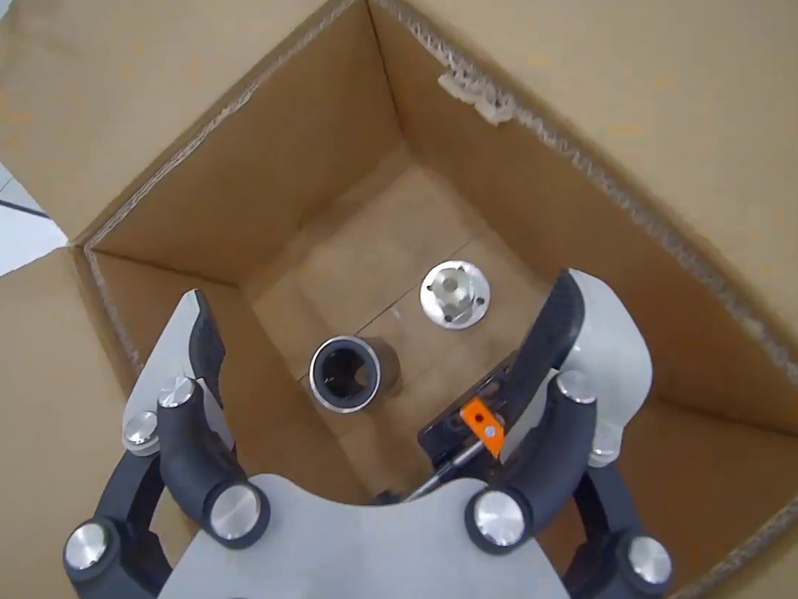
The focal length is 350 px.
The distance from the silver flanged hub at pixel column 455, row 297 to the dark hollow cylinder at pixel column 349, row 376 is one hundred four millimetres.
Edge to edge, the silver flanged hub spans fifty-six millimetres.
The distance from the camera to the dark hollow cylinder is two hundred sixty-two millimetres.
